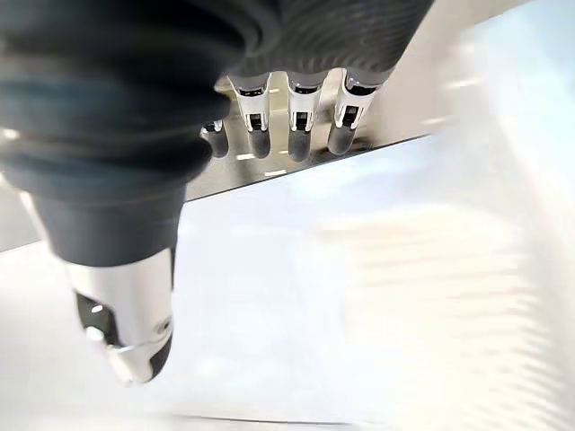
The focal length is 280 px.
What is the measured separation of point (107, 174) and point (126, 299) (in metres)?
0.030

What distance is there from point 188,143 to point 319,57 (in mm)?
58

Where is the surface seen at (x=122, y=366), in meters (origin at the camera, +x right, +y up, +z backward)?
(-0.038, -0.035, -0.071)

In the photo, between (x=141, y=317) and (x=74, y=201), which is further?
(x=141, y=317)

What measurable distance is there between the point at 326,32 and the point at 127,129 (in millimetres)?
63

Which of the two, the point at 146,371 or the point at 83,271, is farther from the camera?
the point at 146,371

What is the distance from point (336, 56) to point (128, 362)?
0.339 ft

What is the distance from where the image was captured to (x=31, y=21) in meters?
0.039

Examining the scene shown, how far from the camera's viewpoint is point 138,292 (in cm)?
6.2

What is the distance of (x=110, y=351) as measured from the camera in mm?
67

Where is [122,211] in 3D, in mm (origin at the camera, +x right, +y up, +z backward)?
(-26, 3, -48)

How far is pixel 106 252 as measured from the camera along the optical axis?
0.052m

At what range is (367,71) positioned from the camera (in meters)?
0.095

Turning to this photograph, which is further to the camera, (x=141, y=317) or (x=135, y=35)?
(x=141, y=317)

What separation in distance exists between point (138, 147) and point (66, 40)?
1.5 centimetres

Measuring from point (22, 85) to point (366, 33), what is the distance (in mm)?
81

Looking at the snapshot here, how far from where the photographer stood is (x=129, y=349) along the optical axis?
0.069 meters

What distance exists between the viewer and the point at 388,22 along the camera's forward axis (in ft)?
0.251

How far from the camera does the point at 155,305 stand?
0.222 ft

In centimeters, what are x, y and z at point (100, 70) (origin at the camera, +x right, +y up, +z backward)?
(-2.2, 2.0, -3.6)

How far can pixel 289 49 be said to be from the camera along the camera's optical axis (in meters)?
0.077
